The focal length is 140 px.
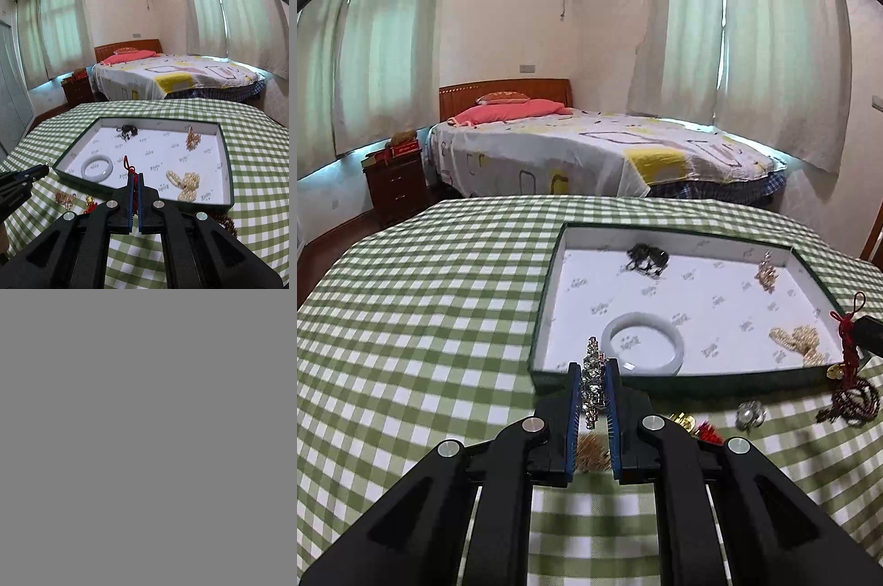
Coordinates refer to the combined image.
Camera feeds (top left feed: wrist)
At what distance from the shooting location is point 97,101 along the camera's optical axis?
2.112m

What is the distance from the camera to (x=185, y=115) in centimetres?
38.8

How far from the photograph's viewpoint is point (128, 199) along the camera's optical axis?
79mm

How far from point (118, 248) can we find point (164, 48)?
307.8cm

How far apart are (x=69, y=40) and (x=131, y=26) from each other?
48.65 inches

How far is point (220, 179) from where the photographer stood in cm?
21.4

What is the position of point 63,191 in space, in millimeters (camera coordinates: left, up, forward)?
(160, -96, 228)

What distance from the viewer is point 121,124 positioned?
378 millimetres

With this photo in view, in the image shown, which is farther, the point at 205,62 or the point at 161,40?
the point at 161,40

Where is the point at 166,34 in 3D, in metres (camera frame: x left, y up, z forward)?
(-0.481, 2.170, 2.045)

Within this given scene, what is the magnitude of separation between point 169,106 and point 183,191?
0.358 meters

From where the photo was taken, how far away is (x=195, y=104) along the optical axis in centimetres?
49.3

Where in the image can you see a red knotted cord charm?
(130, 170)

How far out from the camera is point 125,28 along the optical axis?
193.8 centimetres

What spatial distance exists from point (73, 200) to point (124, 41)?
281.2cm

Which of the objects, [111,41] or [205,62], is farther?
[111,41]

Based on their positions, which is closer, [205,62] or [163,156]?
[163,156]

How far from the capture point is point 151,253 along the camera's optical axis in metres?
0.139
